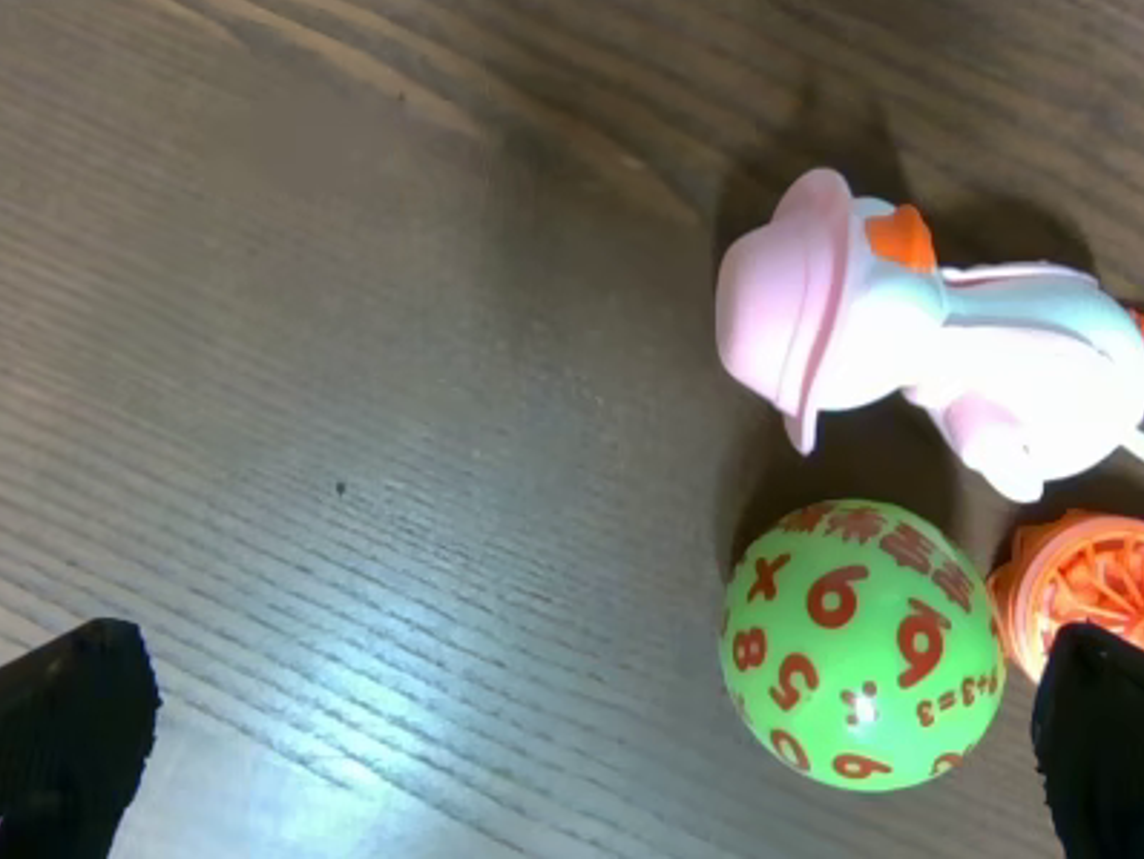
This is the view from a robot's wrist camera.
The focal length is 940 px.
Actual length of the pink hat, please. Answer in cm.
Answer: 6 cm
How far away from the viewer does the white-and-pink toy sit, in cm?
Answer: 22 cm
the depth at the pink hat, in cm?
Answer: 22 cm
